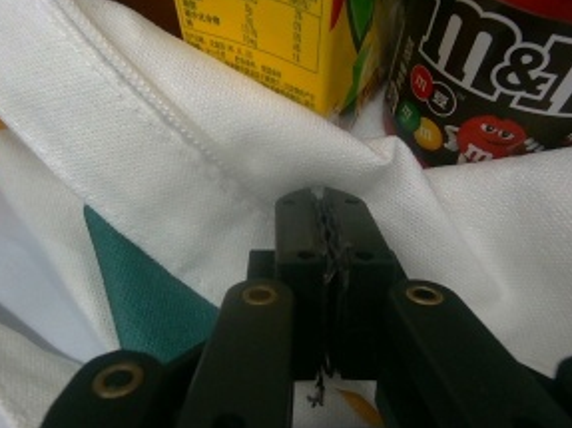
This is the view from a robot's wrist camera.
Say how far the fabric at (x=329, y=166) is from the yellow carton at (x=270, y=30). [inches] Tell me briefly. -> I'd say 1.3 inches.
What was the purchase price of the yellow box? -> The purchase price of the yellow box cannot be determined from the photo.
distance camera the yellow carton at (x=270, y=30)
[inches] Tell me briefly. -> The depth is 3.8 inches.
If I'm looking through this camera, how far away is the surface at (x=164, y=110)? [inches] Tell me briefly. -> 3.6 inches.
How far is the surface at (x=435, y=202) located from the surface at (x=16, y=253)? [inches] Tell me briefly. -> About 4.5 inches, straight-line.
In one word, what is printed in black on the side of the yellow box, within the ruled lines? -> Text
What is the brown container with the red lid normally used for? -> Holding candy
